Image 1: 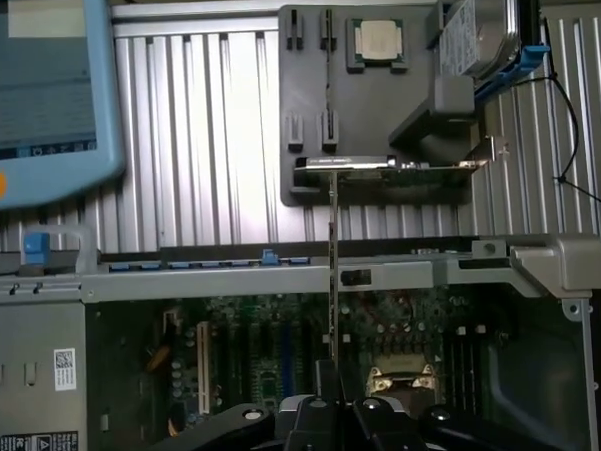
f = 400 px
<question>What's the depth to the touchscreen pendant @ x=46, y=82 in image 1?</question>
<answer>38.9cm</answer>
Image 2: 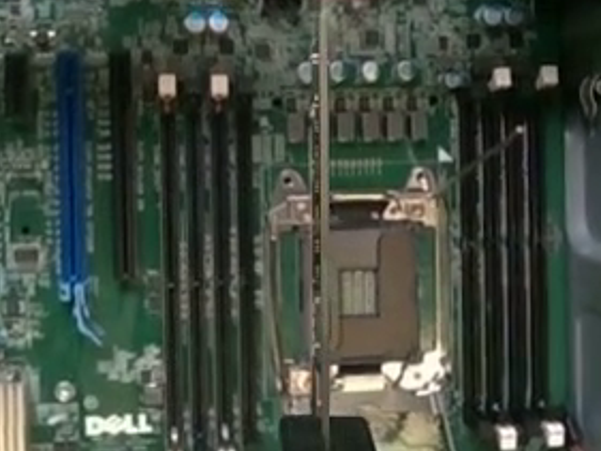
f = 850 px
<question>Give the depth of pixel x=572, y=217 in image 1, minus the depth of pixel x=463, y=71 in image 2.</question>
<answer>7.4cm</answer>
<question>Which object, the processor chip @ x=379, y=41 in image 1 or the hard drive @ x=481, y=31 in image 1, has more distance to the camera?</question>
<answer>The processor chip</answer>
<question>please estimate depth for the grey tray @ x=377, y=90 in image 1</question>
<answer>42.2cm</answer>
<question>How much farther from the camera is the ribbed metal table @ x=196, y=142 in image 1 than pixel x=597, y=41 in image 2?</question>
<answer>9.2cm</answer>
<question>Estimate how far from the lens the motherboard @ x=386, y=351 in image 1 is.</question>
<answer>39.5cm</answer>
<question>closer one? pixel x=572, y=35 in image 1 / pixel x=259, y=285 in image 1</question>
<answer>Pixel x=259, y=285 in image 1</answer>
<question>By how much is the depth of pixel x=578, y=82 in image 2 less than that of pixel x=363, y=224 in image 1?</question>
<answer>7.4cm</answer>
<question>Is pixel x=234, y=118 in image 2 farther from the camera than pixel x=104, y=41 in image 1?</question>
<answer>No</answer>
